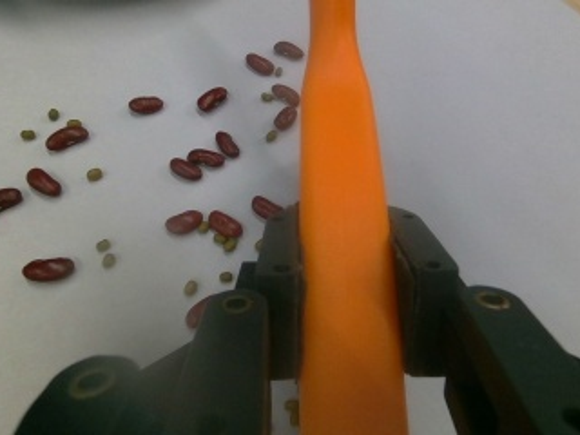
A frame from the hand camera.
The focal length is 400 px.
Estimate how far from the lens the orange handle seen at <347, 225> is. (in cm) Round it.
~8 centimeters.
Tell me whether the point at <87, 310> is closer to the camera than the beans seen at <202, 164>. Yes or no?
Yes.
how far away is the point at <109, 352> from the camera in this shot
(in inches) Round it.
~5 inches.
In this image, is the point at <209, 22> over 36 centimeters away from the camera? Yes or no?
No.
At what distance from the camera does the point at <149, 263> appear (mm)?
~154 millimeters.
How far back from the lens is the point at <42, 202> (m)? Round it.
~0.16 meters.
